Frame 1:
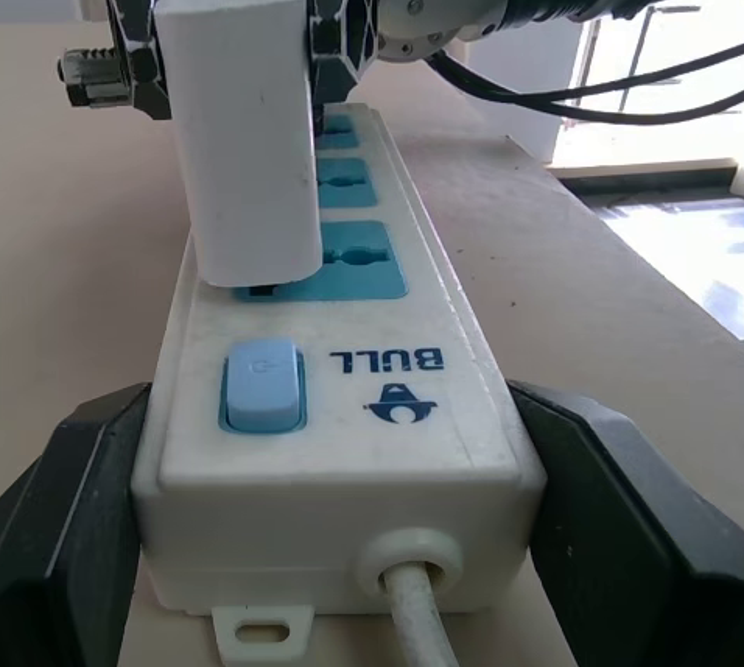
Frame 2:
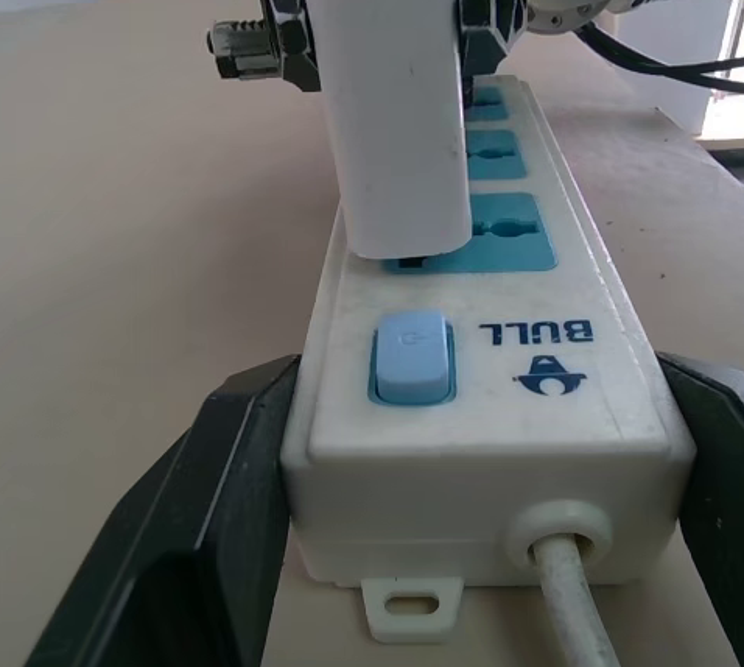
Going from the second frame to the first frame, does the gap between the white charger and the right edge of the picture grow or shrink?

Grow.

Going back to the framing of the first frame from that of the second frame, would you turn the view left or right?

Right.

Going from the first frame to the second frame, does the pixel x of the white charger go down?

No.

